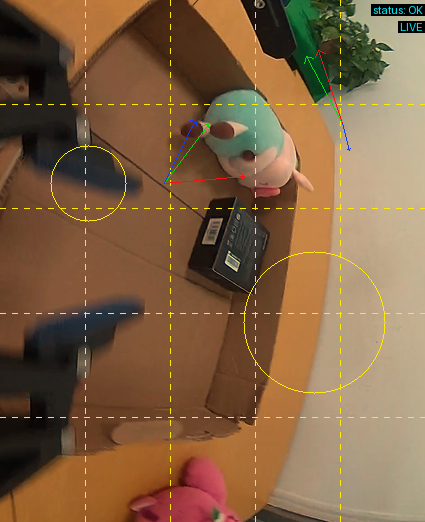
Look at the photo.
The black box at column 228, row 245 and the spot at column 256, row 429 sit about 43 centimeters from each other.
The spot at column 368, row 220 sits 80 centimeters from the camera.
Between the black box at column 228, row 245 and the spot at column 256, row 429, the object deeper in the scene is the spot at column 256, row 429.
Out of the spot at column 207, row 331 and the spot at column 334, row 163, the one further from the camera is the spot at column 334, row 163.
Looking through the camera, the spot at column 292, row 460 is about 68 centimeters away.
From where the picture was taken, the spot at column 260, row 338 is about 37 centimeters away.
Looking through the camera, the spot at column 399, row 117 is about 80 centimeters away.
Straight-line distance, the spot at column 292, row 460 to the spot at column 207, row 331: 66 centimeters.
